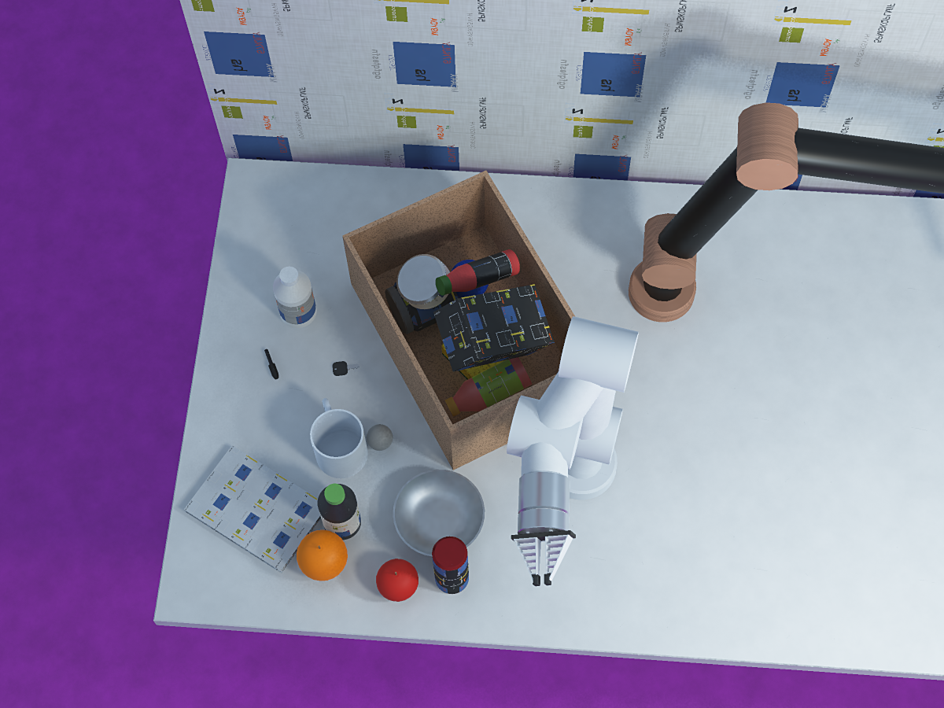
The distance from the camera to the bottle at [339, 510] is 2.39 metres.
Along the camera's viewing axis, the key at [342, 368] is 2.61 metres out.
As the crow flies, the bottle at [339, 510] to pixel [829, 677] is 1.18 metres.
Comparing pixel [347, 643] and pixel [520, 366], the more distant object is pixel [347, 643].
